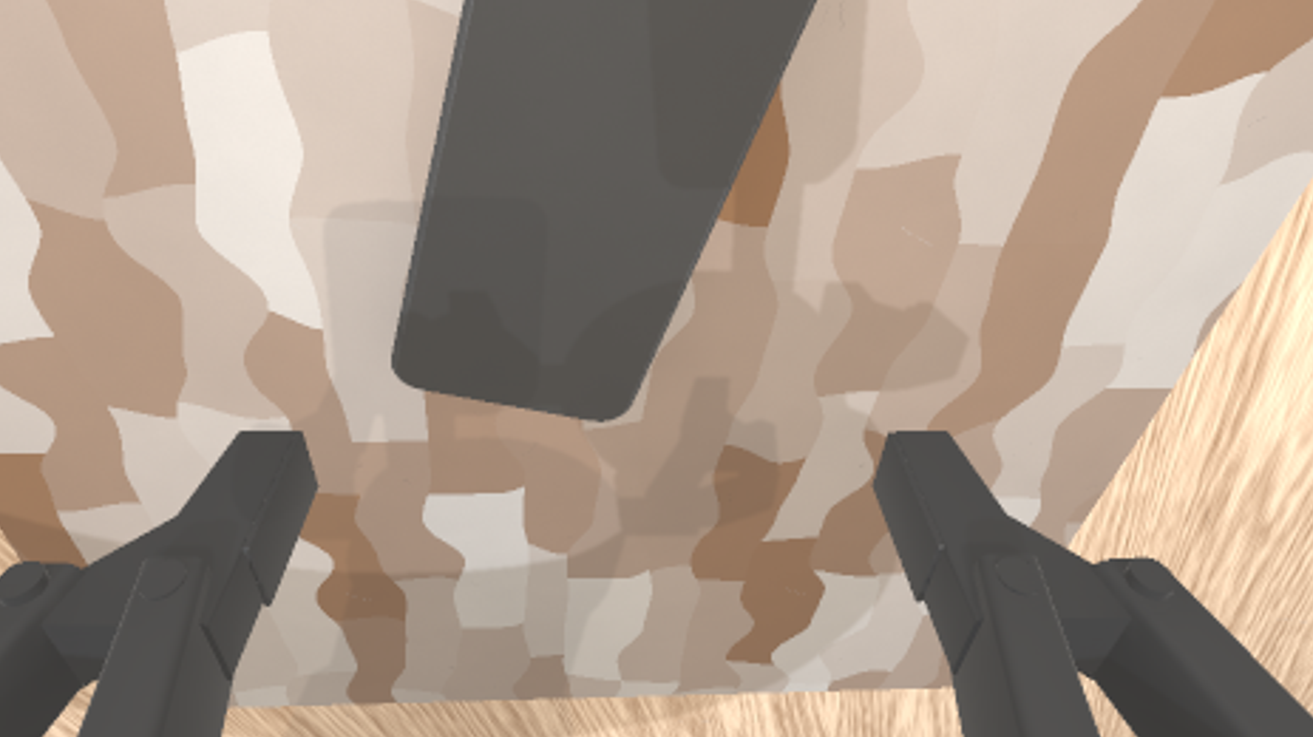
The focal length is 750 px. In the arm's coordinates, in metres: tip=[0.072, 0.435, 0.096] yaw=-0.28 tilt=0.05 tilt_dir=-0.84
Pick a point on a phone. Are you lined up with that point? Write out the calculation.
Phone: at (594, 120)
Where the gripper would land: (586, 183)
Gap right in the image ≈ 0.002 m
Gap up in the image ≈ 0.016 m
Image right, in the arm's axes = (cos(yaw), sin(yaw)) = (cos(-0.28), sin(-0.28)) = (0.961, -0.276)
Image up, in the arm's axes = (-sin(yaw), cos(yaw)) = (0.276, 0.961)
Move = gap right * image right + gap up * image up = 0.002 * (0.961, -0.276) + 0.016 * (0.276, 0.961) = (0.006, 0.015) m
Goal = tip + move = (0.072, 0.435) + (0.006, 0.015) = (0.078, 0.450) m
Distance to move = sqrt(0.006^2 + 0.015^2) = 0.016 m
Lined up (within 0.02 m)? 0.016 < 0.02, so yes
